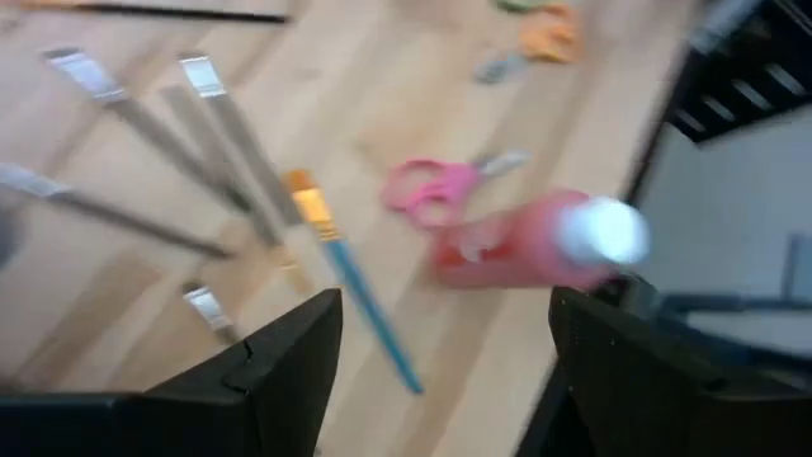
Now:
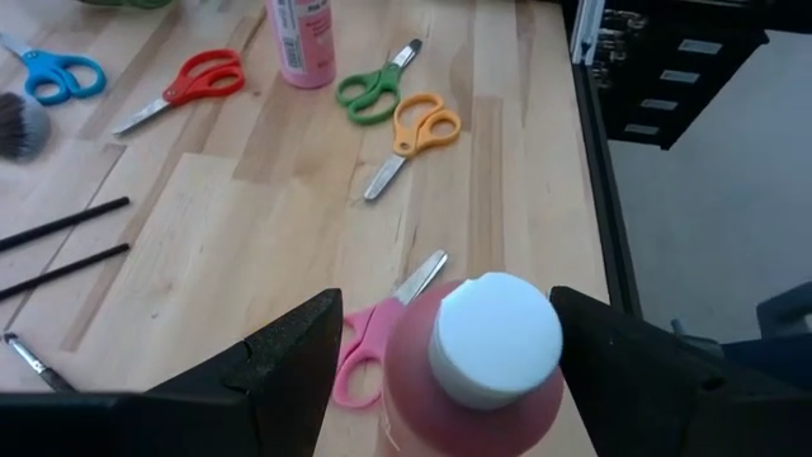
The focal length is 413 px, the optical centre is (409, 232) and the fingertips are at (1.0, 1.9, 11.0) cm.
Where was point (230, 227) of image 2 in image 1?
[374, 47]
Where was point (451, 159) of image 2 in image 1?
[555, 79]
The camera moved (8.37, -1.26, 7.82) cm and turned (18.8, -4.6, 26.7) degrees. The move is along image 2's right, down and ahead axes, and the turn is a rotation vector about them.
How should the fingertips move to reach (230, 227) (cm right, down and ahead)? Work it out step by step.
In image 1: (374, 47)
Lens distortion: small
Without the rotation = (374, 47) rotated by (-18.8, 4.6, -26.7) degrees = (365, 214)
Parallax in x = 365 - 230 = 135 px
Pixels from centre = 365 - 409 = -44 px
Depth = (focal length × move right - pixels from centre × move ahead) / parallax = (413 × 8.37 - (-44) × 7.82) / 135 = (3456.81 - (-344.08)) / 135 = 3800.89 / 135 = 28.2 cm
Right of the camera = (x - centre x) × depth / focal length = (230 - 409) × 28.2 / 413 = -12.2 cm
Down from the camera = (y - centre y) × depth / focal length = (227 - 232) × 28.2 / 413 = -0.3 cm
Offset = (right, down, depth) - fingertips = (-12.2, -0.3, 28.2) - (1.0, 1.9, 11.0) = (-13.2, -2.2, 17.2) cm
Between the fingers? no
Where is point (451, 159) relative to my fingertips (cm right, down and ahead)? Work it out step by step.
In image 1: (555, 79)
Lens distortion: small
Without the rotation = (555, 79) rotated by (-18.8, 4.6, -26.7) degrees = (528, 162)
Parallax in x = 528 - 451 = 77 px
Pixels from centre = 528 - 409 = 119 px
Depth = (focal length × move right - pixels from centre × move ahead) / parallax = (413 × 8.37 - 119 × 7.82) / 77 = (3456.81 - 930.58) / 77 = 2526.23 / 77 = 32.8 cm
Right of the camera = (x - centre x) × depth / focal length = (451 - 409) × 32.8 / 413 = 3.3 cm
Down from the camera = (y - centre y) × depth / focal length = (159 - 232) × 32.8 / 413 = -5.8 cm
Offset = (right, down, depth) - fingertips = (3.3, -5.8, 32.8) - (1.0, 1.9, 11.0) = (2.3, -7.7, 21.8) cm
Between the fingers? no
